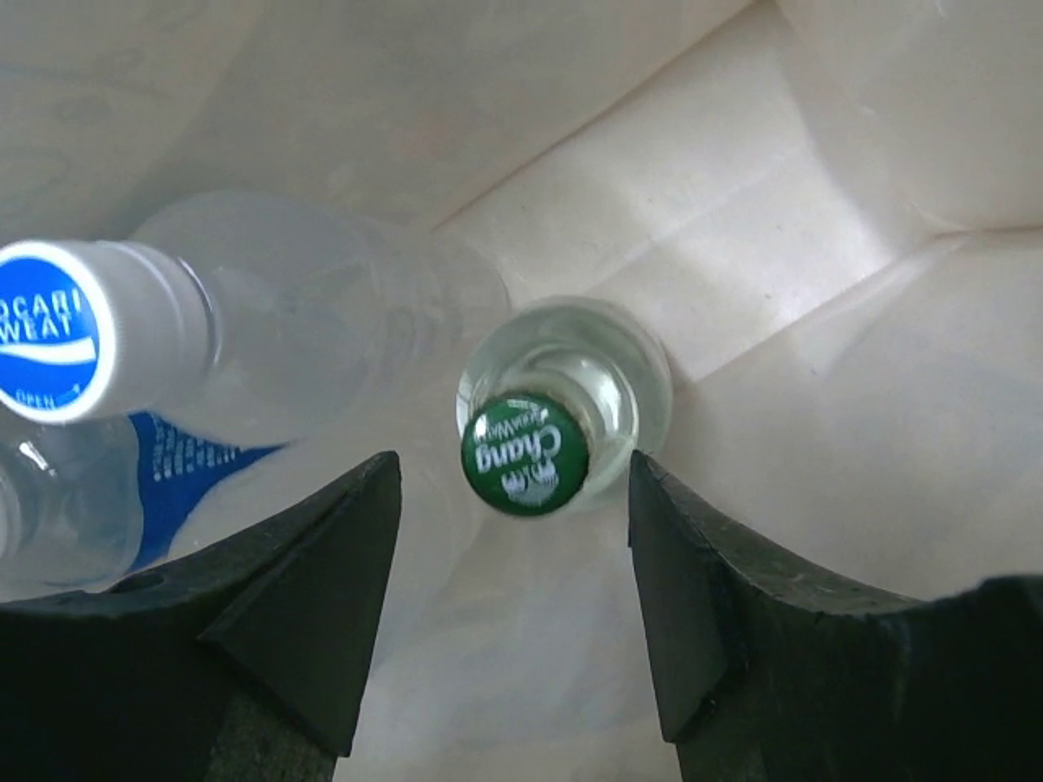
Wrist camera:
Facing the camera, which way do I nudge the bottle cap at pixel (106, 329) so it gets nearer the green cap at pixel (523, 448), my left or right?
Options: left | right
left
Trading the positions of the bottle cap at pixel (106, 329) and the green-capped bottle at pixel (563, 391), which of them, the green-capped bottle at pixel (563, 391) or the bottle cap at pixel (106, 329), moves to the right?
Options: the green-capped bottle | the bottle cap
the bottle cap
